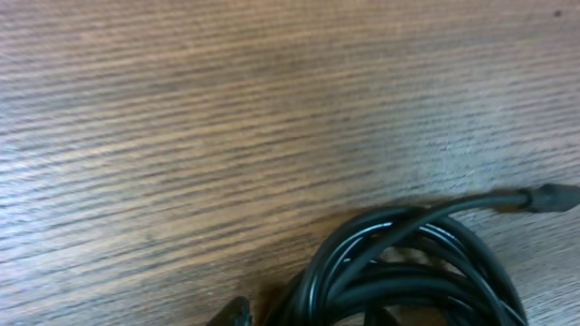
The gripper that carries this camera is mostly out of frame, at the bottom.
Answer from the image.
the small connector seen at (554,197) approach depth from the jaw tips: 5.1 cm
the small connector seen at (554,197) above/below tool axis (wrist cam): 1.1 cm up
L/R of the small connector seen at (554,197) w.r.t. gripper: Right
